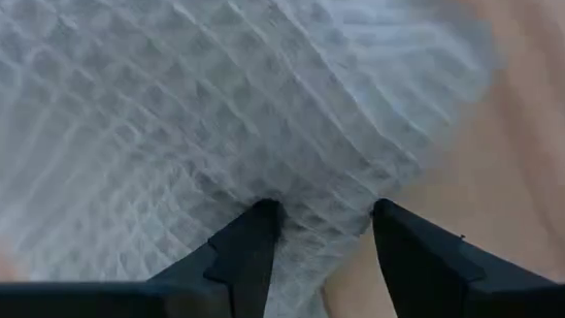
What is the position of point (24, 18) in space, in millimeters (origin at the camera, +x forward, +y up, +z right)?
(112, 46, -85)

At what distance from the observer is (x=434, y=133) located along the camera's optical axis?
0.345 ft

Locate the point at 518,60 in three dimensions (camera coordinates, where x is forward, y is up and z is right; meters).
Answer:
(0.103, 0.031, 0.075)

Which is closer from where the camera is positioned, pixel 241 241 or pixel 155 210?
pixel 241 241

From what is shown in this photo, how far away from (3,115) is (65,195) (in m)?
0.035

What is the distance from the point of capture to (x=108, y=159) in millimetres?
120

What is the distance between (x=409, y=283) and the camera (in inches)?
3.09

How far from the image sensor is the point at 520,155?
0.102m

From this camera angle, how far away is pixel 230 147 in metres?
0.108

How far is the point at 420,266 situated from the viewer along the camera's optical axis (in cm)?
7.3

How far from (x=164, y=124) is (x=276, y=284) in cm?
6.4

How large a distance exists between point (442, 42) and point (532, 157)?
46mm

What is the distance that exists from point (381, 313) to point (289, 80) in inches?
3.14

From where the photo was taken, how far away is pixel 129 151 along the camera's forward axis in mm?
118

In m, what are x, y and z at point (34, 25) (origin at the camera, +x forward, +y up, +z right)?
(0.112, 0.044, -0.081)

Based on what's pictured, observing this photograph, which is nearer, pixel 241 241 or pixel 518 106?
pixel 241 241

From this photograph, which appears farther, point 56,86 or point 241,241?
point 56,86

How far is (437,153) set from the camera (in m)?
0.106

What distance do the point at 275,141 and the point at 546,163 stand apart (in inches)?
3.36

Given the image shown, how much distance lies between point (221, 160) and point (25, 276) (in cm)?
8.9

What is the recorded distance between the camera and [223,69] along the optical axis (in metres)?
0.102
